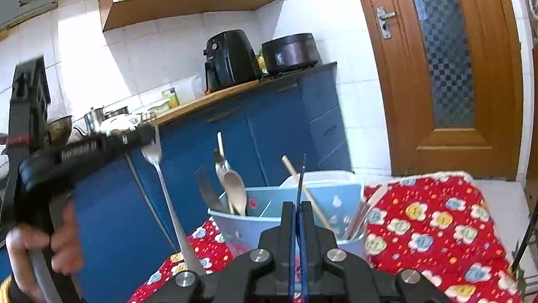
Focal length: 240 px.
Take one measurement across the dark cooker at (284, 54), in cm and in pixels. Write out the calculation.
Actual size ≈ 31.5 cm
Endpoints: (263, 60), (316, 46)
Size in the image = √((316 − 263)² + (60 − 46)²) = 55 px
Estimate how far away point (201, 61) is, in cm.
128.6
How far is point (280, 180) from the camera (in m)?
1.093
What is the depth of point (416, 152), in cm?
134.0
